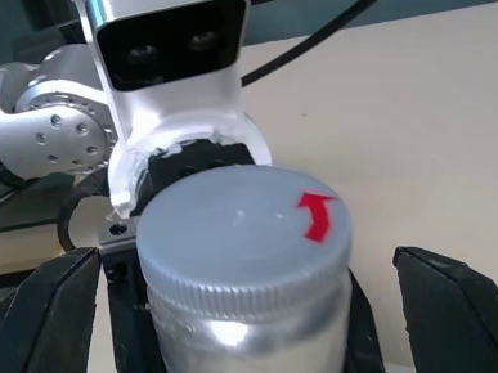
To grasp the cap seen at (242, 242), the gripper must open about 0.048 m.
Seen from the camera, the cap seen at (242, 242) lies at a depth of 0.112 m.
